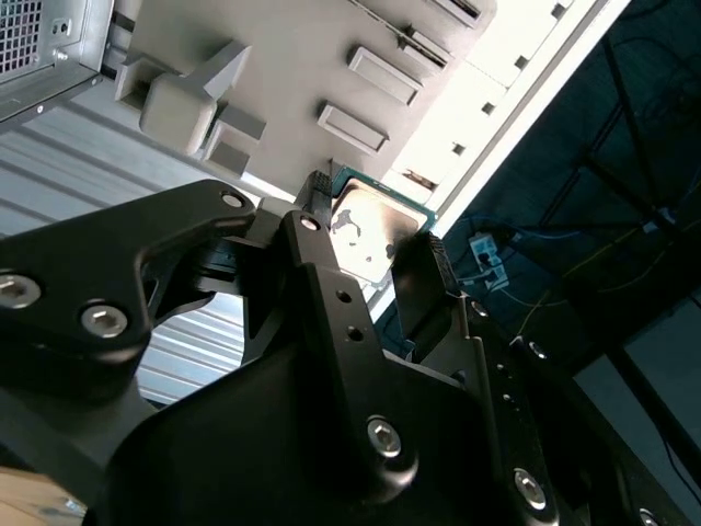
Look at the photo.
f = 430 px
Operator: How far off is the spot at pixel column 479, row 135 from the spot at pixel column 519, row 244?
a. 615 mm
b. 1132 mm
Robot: b
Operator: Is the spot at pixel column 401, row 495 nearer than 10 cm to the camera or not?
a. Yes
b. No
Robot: a
